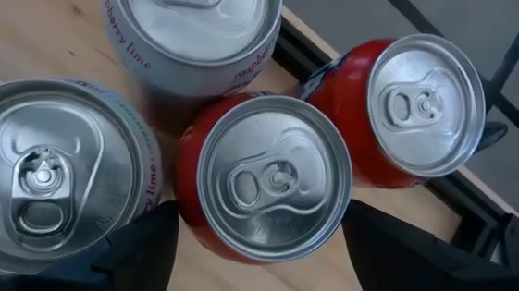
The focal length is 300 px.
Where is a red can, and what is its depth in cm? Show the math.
Position in the image: (399, 93)
Opposite edges: (360, 45), (447, 173)
Span in the image = √((447 - 360)² + (173 - 45)²) = 155 px
Real span ≈ 6.0 cm
Depth = focal length · real span / span in the image = 300 · 6.0 / 155 = 11.6 cm
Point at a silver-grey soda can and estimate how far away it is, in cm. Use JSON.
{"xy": [192, 39], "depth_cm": 9.3}
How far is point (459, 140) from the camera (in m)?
0.117
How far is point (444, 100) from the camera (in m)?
0.117
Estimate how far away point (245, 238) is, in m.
0.090
